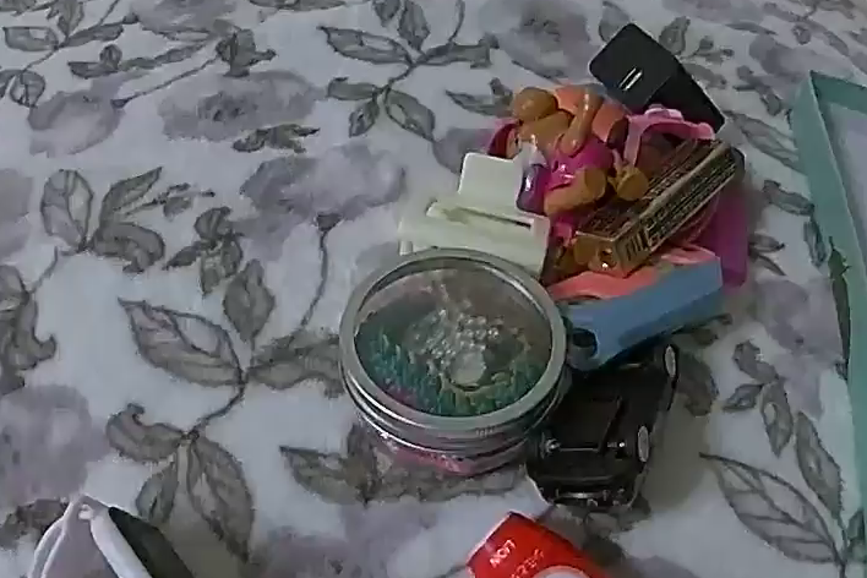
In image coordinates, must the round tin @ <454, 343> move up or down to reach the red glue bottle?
Down.
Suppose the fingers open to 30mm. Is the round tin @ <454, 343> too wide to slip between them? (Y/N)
Y.
